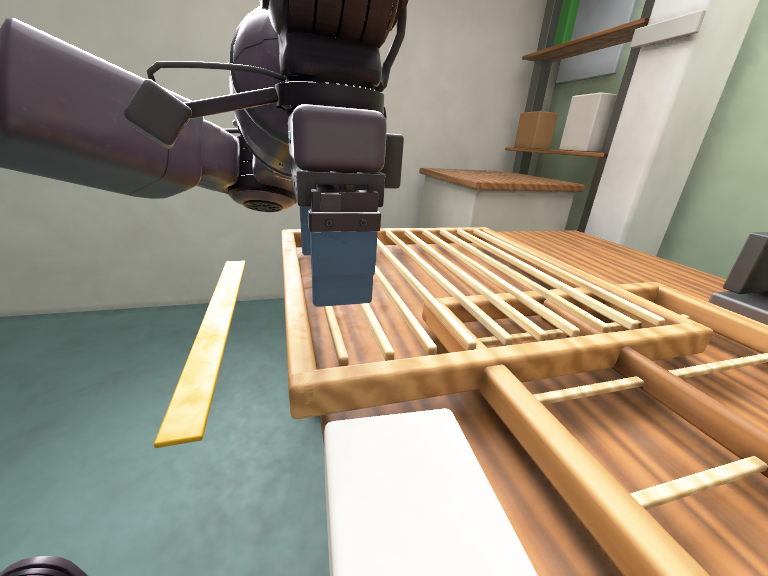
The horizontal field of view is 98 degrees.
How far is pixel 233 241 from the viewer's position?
2232 mm

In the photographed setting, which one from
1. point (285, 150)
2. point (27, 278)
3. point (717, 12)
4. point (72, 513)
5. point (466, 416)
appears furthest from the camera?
point (27, 278)

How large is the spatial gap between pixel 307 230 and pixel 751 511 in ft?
1.78

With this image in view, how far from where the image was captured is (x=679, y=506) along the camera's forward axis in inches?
13.96

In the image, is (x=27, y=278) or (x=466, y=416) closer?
(x=466, y=416)

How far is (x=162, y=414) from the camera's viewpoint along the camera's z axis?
141.9 cm

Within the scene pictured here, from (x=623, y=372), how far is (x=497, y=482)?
29.4 centimetres

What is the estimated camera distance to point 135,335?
1.94 m

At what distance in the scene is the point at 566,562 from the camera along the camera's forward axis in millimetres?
300

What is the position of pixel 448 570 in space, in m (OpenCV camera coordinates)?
(0.041, 0.178, 0.212)

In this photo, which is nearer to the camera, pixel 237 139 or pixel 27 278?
pixel 237 139

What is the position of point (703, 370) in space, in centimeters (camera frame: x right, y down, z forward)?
(49.4, 12.7, 51.8)

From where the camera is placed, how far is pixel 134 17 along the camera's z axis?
1675mm

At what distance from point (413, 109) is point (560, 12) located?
3.437ft

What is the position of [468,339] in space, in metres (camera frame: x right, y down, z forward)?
(0.122, 0.074, 0.485)

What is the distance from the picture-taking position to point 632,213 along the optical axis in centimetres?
155.2

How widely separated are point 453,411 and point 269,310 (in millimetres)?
2044

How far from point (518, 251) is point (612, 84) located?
1.84 m

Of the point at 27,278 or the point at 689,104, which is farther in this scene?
the point at 27,278

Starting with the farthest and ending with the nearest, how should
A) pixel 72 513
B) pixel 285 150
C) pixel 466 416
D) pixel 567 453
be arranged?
pixel 72 513, pixel 466 416, pixel 567 453, pixel 285 150

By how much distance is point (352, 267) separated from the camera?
0.678 ft

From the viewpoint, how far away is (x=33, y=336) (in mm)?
1871

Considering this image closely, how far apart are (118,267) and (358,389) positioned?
2373mm
